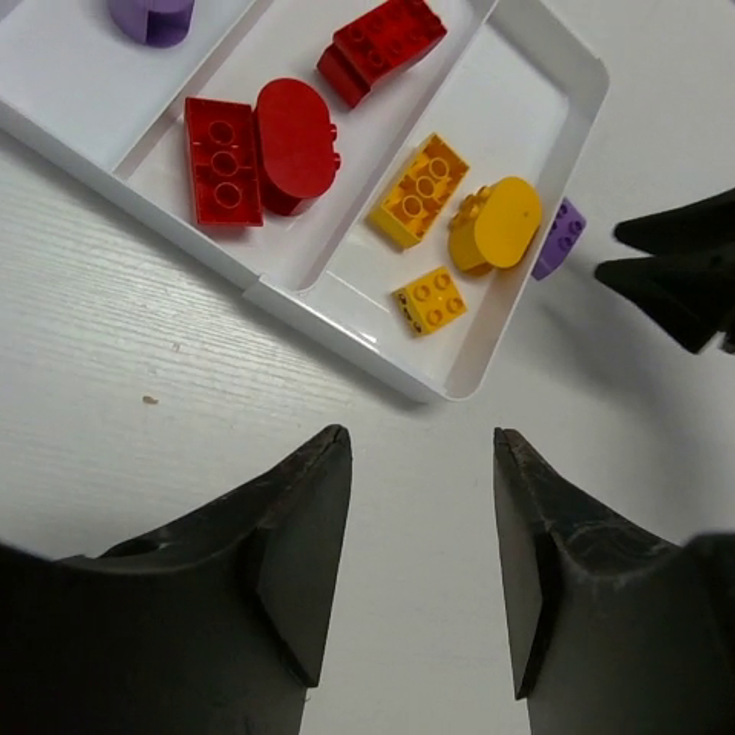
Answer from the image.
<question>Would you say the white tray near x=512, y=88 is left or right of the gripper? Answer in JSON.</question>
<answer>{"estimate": "right"}</answer>
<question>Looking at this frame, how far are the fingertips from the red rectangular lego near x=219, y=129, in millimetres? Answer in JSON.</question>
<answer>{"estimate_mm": 231}</answer>
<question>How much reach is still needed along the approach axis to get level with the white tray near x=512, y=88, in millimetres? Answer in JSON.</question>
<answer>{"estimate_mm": 345}</answer>
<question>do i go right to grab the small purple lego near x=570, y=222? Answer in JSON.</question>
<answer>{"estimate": true}</answer>
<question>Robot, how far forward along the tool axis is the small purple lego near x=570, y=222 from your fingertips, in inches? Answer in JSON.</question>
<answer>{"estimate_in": 10.4}</answer>
